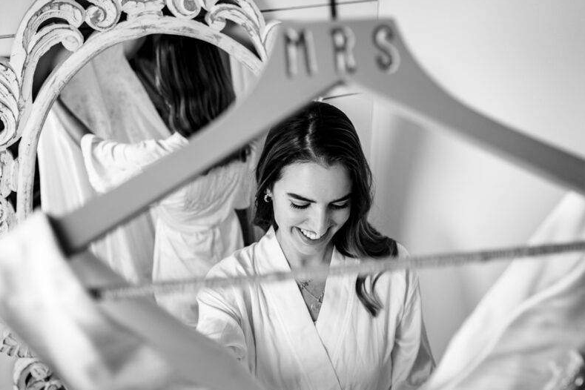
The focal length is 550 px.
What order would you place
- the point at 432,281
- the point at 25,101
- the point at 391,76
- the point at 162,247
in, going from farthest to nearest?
the point at 432,281 → the point at 162,247 → the point at 25,101 → the point at 391,76

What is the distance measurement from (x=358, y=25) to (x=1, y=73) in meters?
0.64

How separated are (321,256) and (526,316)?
1.68 ft

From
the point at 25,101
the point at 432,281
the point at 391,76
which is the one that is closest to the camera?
the point at 391,76

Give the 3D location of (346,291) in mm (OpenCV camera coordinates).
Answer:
(93, 167, 947)

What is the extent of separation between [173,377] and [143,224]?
553 mm

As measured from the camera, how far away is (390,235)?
138cm

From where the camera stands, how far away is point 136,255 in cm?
102

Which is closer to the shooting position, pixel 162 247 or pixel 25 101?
pixel 25 101

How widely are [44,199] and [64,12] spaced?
11.7 inches

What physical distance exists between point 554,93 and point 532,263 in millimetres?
418

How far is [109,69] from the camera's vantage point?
2.95 ft

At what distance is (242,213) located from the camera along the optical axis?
1105mm

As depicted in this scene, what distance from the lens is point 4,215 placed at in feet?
2.95

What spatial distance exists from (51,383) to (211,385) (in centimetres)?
66

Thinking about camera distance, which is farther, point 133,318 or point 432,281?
point 432,281

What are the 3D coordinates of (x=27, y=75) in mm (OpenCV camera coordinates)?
(-404, -181, 854)

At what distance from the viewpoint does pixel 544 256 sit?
535 millimetres

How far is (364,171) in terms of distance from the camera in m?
0.94

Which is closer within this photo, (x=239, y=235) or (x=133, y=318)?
(x=133, y=318)

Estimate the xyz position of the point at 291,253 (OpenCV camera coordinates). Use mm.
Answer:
(-2, 104, 976)

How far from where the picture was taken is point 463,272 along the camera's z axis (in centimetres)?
118

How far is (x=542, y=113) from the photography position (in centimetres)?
88
